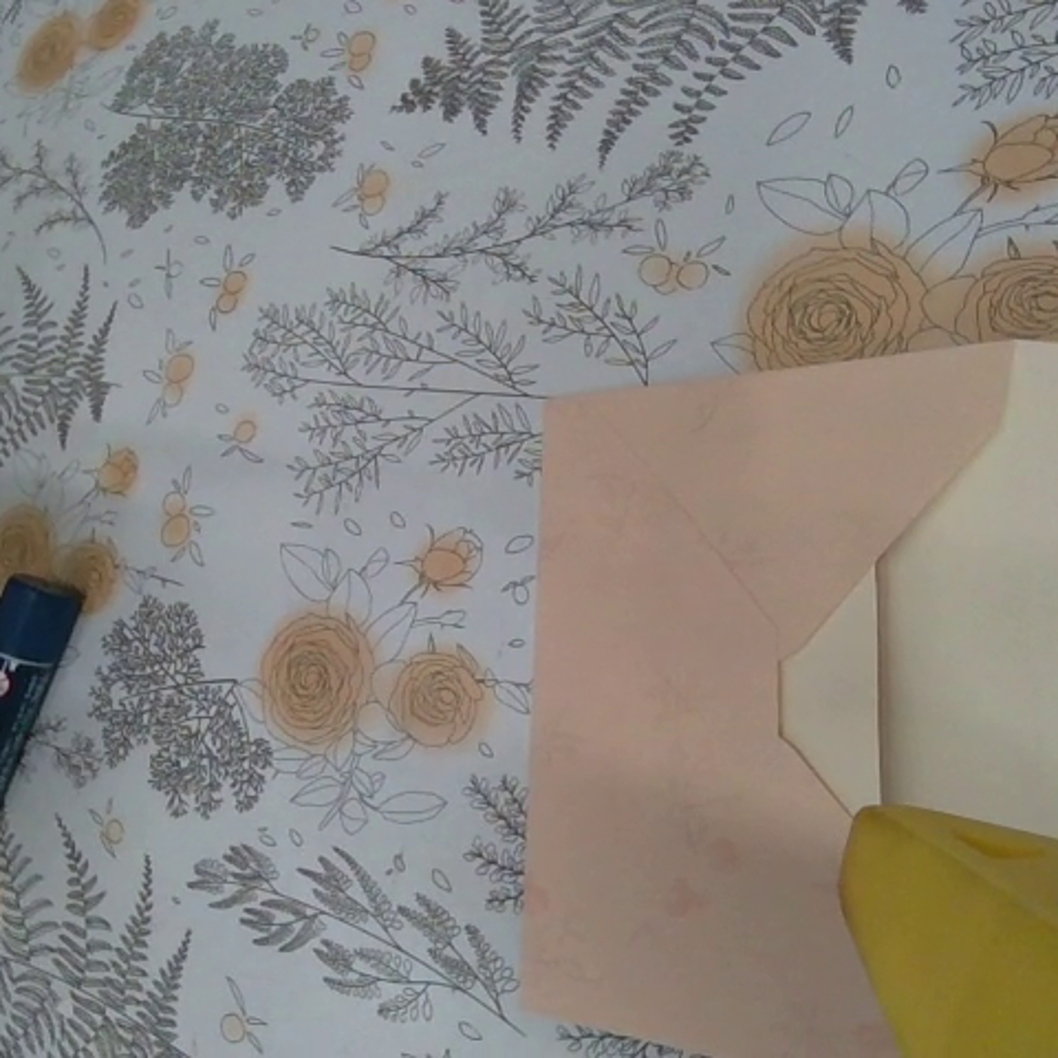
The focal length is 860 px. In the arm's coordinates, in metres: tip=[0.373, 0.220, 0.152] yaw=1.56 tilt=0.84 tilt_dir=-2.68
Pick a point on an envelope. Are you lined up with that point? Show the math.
Envelope: pixel (825, 578)
Spot straight below the gripper: (664, 811)
Offset right in the image ≈ 0.042 m
Offset up in the image ≈ 0.051 m
Image right, in the arm's axes = (cos(yaw), sin(yaw)) = (cos(1.56), sin(1.56)) = (0.011, 1.000)
Image up, in the arm's axes = (-sin(yaw), cos(yaw)) = (-1.000, 0.011)
Move = offset right × image right + offset up × image up = 0.042 × (0.011, 1.000) + 0.051 × (-1.000, 0.011) = (-0.051, 0.043) m
Goal = tip + move = (0.373, 0.220) + (-0.051, 0.043) = (0.322, 0.263) m
Distance to move = √((-0.051)² + 0.043²) = 0.067 m
Lined up (within 0.02 m)? 0.067 ≥ 0.02, so no
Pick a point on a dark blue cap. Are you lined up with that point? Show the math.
Dark blue cap: pixel (36, 611)
Spot straight below the gripper: (664, 811)
Offset right in the image ≈ -0.203 m
Offset up in the image ≈ 0.066 m
Image right, in the arm's axes = (cos(yaw), sin(yaw)) = (cos(1.56), sin(1.56)) = (0.011, 1.000)
Image up, in the arm's axes = (-sin(yaw), cos(yaw)) = (-1.000, 0.011)
Move = offset right × image right + offset up × image up = -0.203 × (0.011, 1.000) + 0.066 × (-1.000, 0.011) = (-0.068, -0.202) m
Goal = tip + move = (0.373, 0.220) + (-0.068, -0.202) = (0.305, 0.018) m
Distance to move = √((-0.068)² + (-0.202)²) = 0.213 m
Lined up (within 0.02 m)? 0.213 ≥ 0.02, so no
